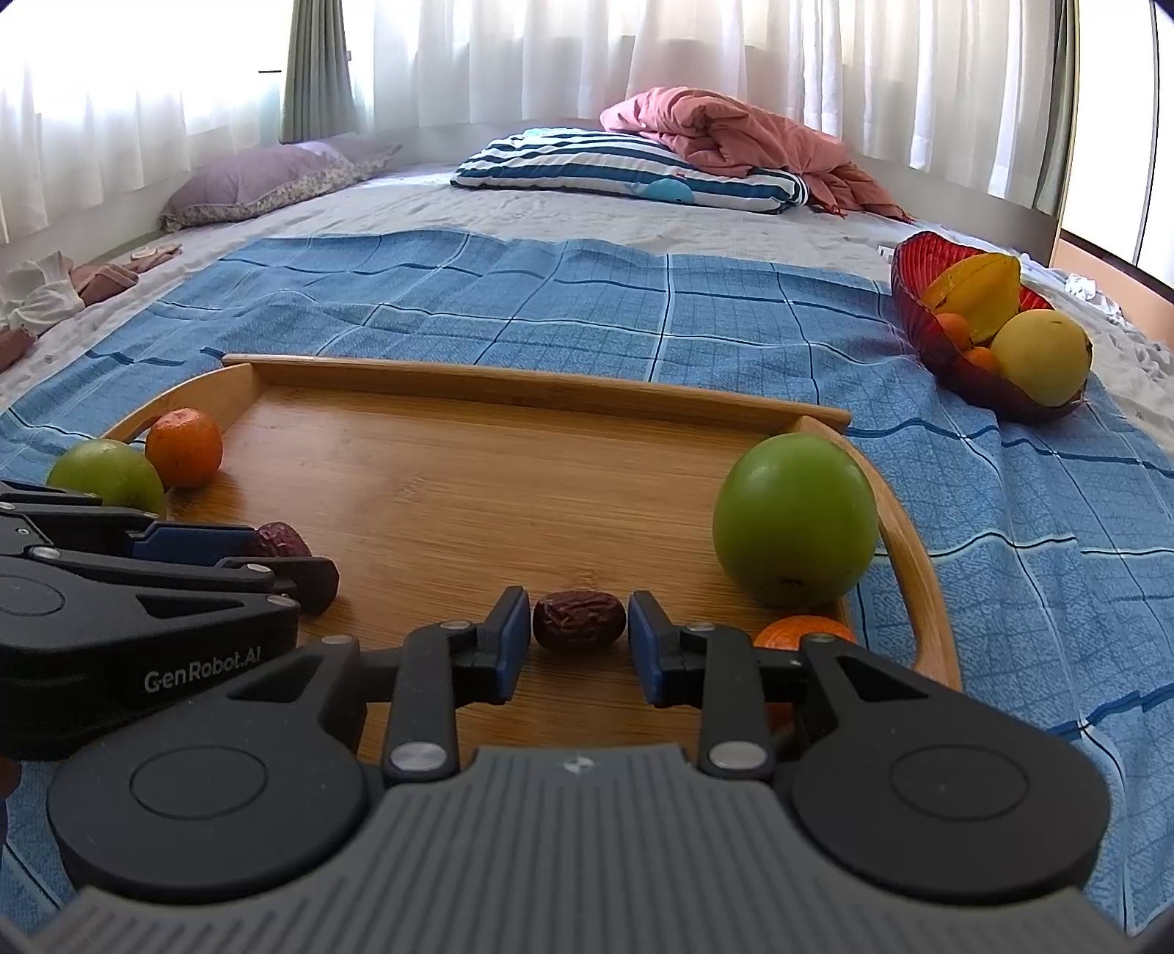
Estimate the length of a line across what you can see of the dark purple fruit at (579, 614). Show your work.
Physical span: about 1.9 cm
Opposite edges: (579, 591), (579, 651)
Span in the image = 651 - 591 = 60 px
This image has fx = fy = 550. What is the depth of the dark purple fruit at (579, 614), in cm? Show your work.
Depth = focal length * physical span / span in the image = 550 * 1.9 / 60 = 17.4 cm
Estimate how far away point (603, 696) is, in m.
0.157
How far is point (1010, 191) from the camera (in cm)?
112.4
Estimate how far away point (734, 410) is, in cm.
27.3
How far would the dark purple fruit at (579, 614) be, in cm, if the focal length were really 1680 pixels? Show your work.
Depth = focal length * physical span / span in the image = 1680 * 1.9 / 60 = 53.2 cm
